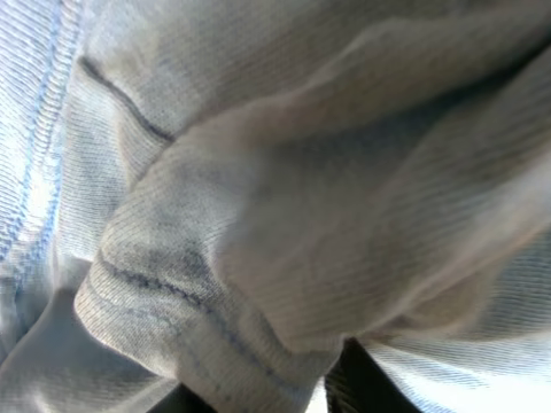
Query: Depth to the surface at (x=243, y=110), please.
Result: The depth is 6.2 cm.
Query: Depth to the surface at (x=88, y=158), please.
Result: The depth is 7.7 cm.
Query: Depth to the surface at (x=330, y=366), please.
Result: The depth is 7.5 cm.
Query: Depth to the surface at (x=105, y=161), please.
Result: The depth is 7.6 cm.
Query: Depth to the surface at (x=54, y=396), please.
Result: The depth is 9.8 cm.
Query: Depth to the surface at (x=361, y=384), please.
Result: The depth is 6.4 cm.
